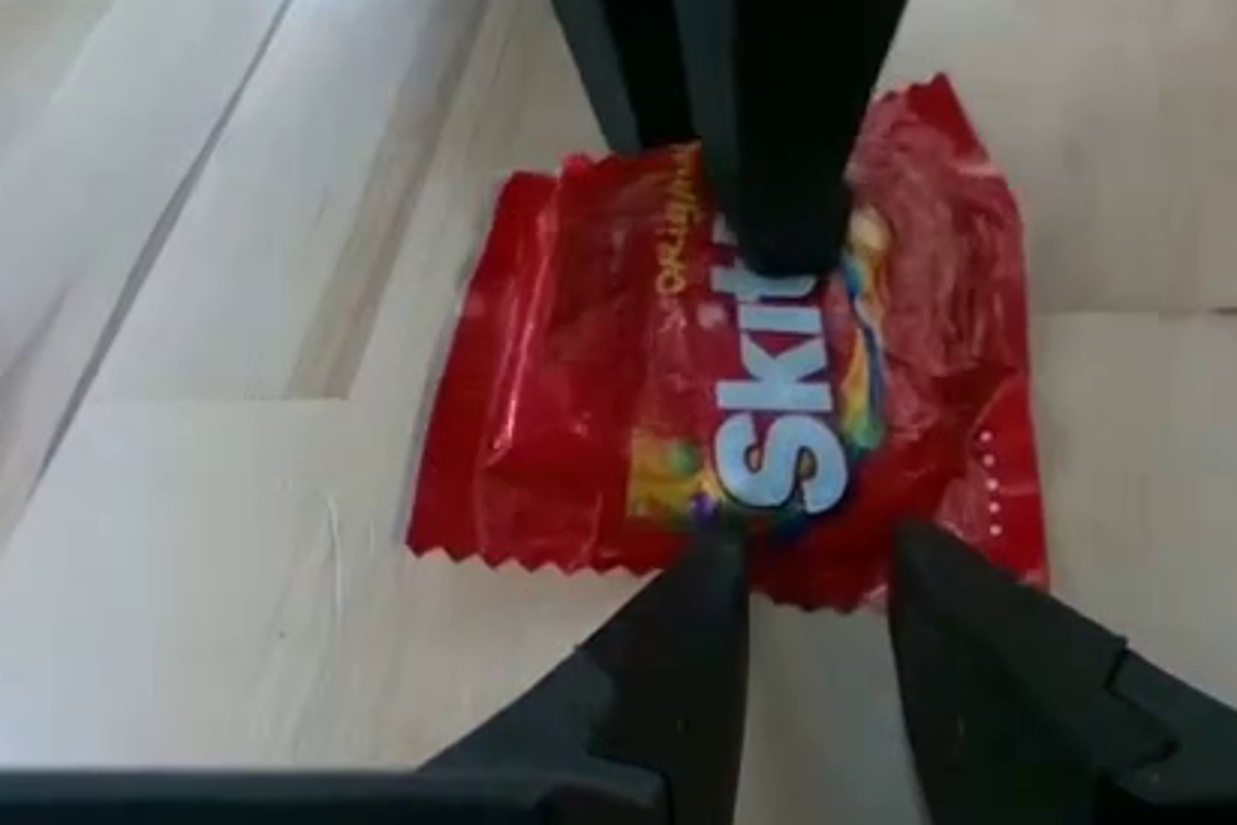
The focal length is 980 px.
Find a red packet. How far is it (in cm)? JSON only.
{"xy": [675, 389], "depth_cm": 10.1}
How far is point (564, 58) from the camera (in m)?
0.152
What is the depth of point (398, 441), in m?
0.119
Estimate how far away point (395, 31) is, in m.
0.163
